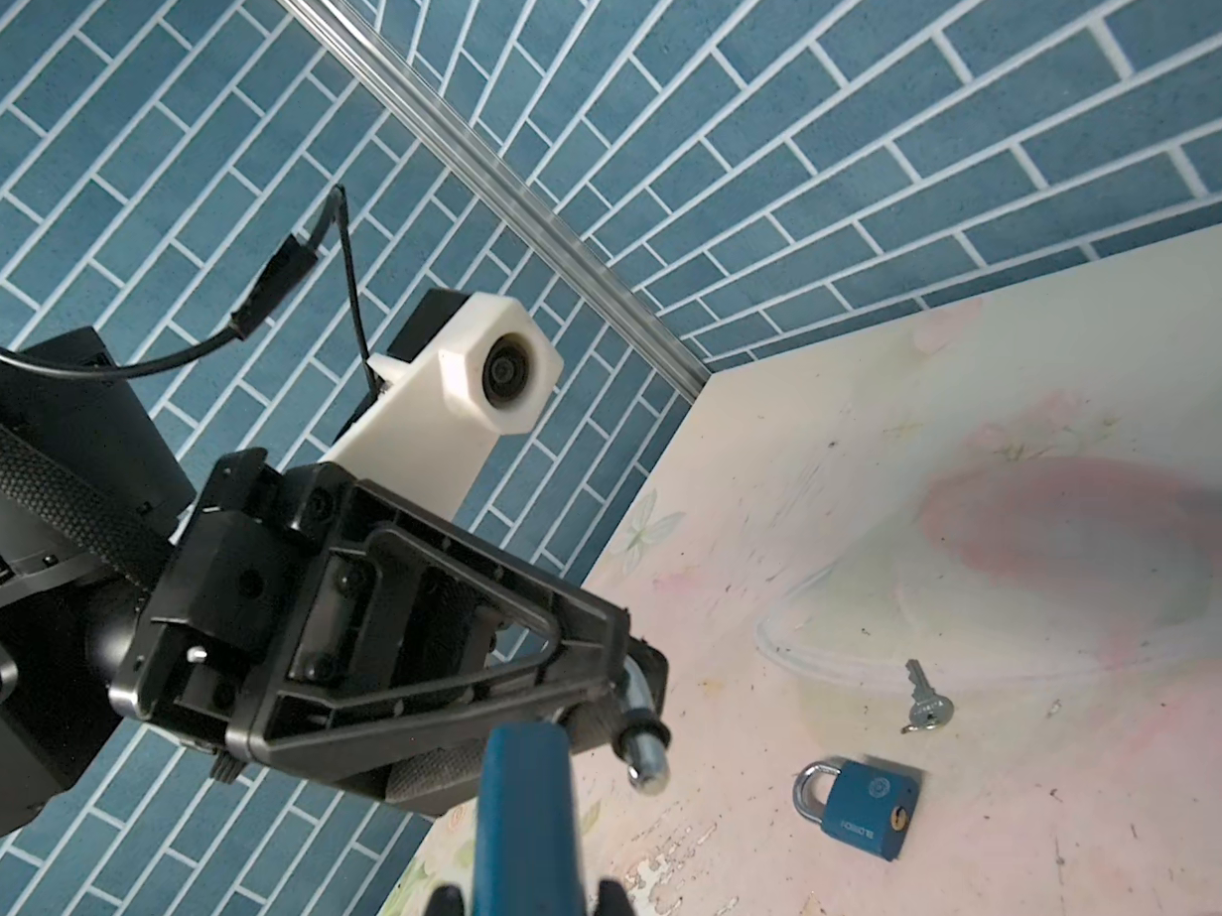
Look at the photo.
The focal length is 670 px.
Please report the distance between the lens and the small silver key at column 931, row 712.
33.8 cm.
What size is the blue padlock at column 865, row 815 along its longest edge?
6.5 cm.
Depth estimate for the blue padlock at column 865, row 815, please.
32.0 cm.
